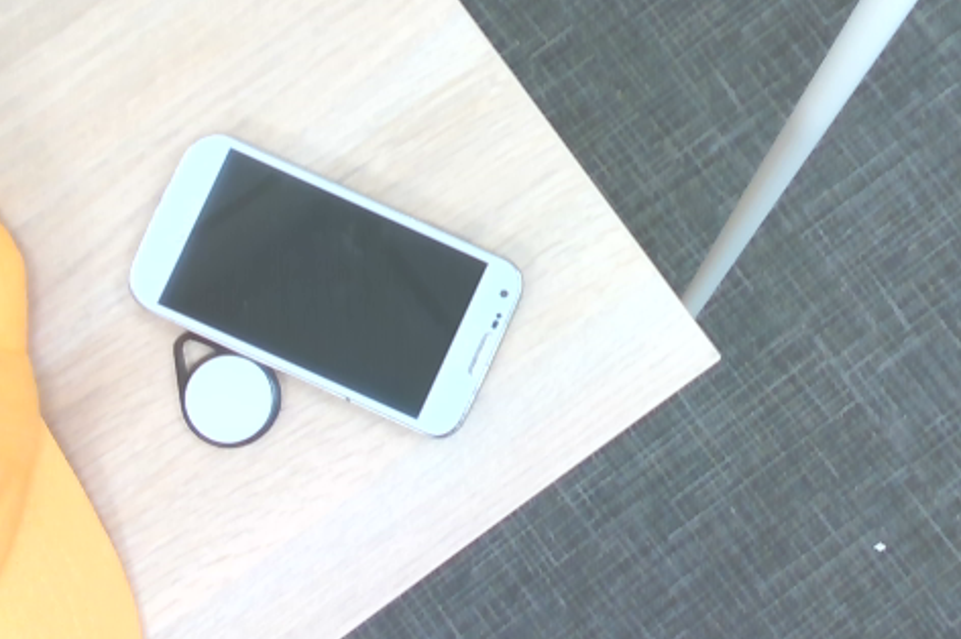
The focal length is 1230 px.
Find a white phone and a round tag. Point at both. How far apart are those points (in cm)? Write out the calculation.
White phone: pixel (328, 287), depth: about 43.2 cm
Round tag: pixel (231, 397), depth: about 43.5 cm
Offset across the image: about 5.2 cm
Depth offset = 43.5 - 43.2 = 0.3 cm
Distance = sqrt(offset across the image^2 + depth offset^2) = sqrt(5.2^2 + 0.3^2) = 5.2 cm
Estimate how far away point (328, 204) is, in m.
0.434
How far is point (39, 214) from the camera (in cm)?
43.8
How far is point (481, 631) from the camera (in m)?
1.182
